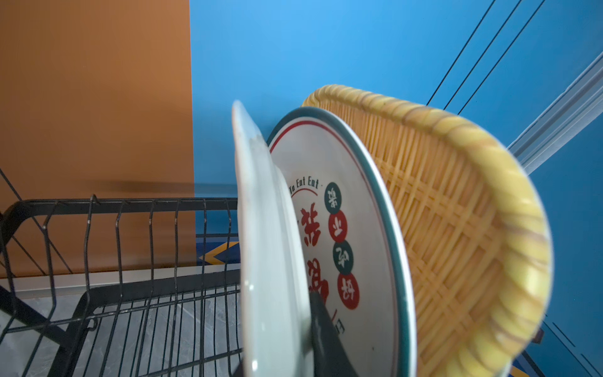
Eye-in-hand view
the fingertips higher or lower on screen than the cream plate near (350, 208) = Lower.
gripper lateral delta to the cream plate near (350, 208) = 0.029 m right.
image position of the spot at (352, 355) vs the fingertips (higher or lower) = Lower.
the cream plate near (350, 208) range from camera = 0.113 m.
